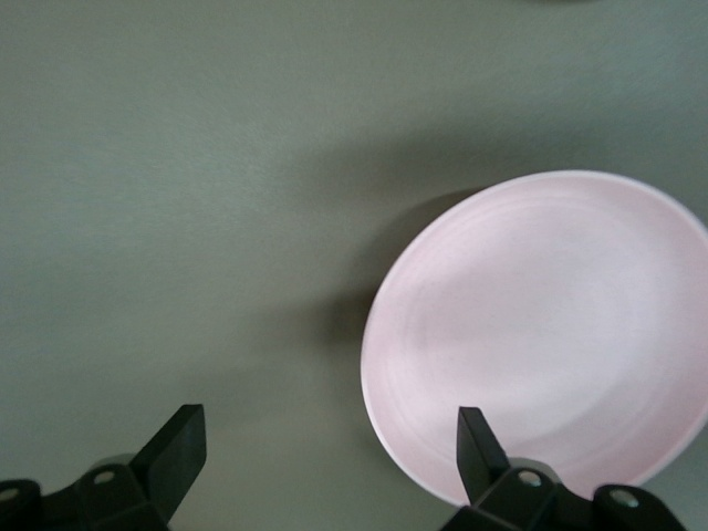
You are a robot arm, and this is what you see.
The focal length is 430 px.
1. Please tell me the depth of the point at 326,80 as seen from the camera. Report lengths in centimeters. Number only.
22
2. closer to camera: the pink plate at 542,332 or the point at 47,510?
point at 47,510
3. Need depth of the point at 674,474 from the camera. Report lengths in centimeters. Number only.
29
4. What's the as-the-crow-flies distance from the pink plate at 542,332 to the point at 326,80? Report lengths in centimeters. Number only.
19
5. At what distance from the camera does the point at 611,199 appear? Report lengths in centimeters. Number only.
22
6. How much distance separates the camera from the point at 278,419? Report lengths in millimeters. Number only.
266
